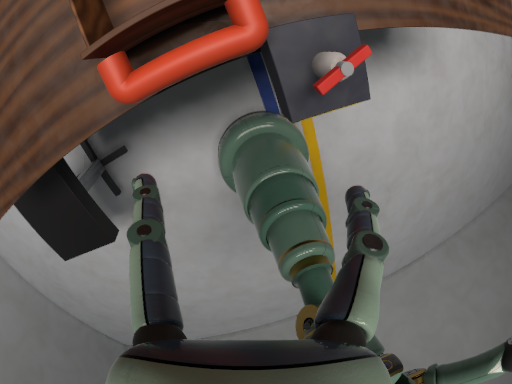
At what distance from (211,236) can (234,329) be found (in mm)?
1917

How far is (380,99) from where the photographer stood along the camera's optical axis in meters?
1.145

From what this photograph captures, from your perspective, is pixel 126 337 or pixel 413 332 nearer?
pixel 413 332

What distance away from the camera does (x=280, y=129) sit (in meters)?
0.990

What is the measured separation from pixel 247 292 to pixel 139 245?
2.244 m

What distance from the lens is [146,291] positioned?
4.2 cm

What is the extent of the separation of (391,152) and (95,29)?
1.706 meters

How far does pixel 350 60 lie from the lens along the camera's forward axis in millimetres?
207

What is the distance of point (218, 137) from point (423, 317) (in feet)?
10.056

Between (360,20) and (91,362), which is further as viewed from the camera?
(91,362)

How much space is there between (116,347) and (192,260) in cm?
297.1

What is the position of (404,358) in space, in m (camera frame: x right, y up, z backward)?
(1.732, -1.942, -1.625)

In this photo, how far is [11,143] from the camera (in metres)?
0.259

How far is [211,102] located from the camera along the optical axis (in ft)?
3.387

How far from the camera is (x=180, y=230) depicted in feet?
4.806

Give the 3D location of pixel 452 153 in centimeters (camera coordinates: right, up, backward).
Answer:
(190.2, 37.3, -151.1)

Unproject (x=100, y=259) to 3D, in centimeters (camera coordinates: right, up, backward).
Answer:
(-134.8, -58.5, -151.8)

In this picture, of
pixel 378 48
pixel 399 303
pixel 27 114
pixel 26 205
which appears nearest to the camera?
pixel 27 114

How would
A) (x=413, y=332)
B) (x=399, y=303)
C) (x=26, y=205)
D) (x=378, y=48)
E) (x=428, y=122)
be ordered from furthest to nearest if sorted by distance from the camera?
1. (x=399, y=303)
2. (x=413, y=332)
3. (x=428, y=122)
4. (x=378, y=48)
5. (x=26, y=205)

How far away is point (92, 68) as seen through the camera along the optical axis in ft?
0.817

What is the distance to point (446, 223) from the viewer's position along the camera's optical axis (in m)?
2.203

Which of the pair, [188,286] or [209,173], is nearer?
[209,173]

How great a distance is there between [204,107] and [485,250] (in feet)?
13.574
